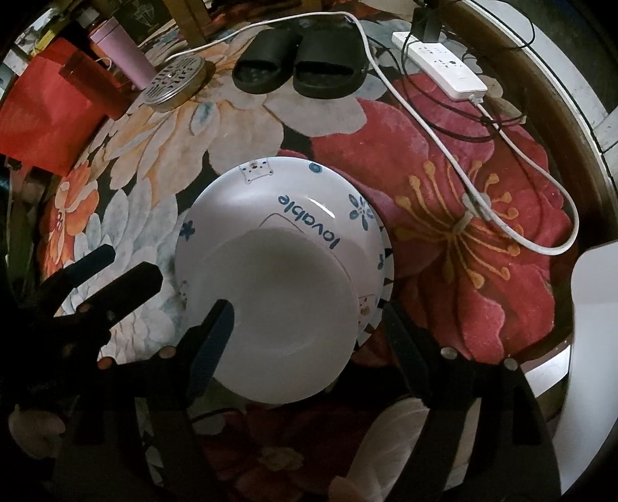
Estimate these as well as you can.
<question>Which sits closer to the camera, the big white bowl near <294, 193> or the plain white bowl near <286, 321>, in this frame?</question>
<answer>The plain white bowl.</answer>
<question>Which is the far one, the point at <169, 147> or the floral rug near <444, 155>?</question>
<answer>The point at <169, 147>.</answer>
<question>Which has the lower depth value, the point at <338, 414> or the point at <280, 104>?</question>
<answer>The point at <338, 414>.</answer>
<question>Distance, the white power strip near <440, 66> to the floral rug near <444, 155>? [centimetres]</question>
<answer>17.4 cm.</answer>
